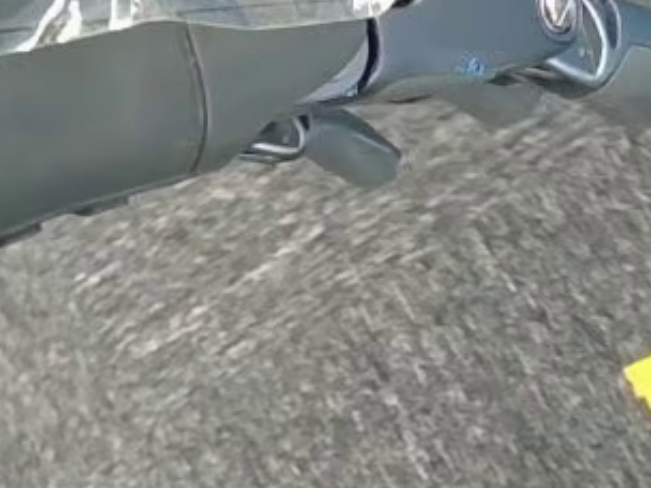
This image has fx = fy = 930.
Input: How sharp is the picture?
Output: Rather blurry, with streaky smearing
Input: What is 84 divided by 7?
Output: It's 12.
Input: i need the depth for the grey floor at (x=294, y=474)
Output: The grey floor at (x=294, y=474) sits 64.9 centimetres from the camera.
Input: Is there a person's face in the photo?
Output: No, there isn't.
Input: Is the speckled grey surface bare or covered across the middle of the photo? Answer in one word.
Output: Bare
